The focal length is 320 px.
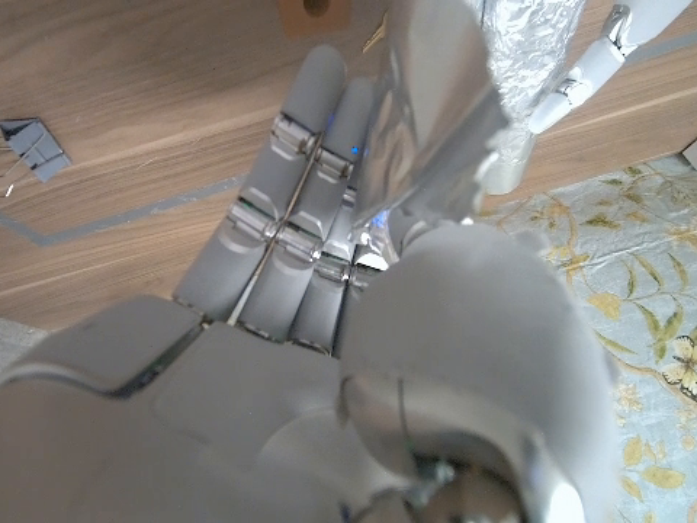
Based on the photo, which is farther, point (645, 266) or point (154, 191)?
point (645, 266)

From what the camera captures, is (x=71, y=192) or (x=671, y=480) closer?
(x=71, y=192)

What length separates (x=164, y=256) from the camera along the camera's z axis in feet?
1.677

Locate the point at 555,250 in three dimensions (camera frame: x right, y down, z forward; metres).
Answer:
(0.348, -0.016, 0.571)

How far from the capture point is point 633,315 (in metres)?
0.495

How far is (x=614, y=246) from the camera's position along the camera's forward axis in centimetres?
55.9

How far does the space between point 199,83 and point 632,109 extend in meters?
0.609

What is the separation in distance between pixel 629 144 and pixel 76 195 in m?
0.851

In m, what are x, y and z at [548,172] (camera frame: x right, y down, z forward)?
(0.352, -0.145, 0.603)

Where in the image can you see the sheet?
(439, 102)

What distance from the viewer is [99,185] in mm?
365

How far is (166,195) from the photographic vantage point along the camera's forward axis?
40.4 centimetres

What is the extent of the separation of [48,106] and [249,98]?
0.180m

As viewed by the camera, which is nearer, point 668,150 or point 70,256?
point 70,256

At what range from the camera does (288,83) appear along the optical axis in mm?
330

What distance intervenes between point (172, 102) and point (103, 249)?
27.2cm

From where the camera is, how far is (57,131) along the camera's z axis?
0.300 m

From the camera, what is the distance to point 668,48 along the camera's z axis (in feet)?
1.436
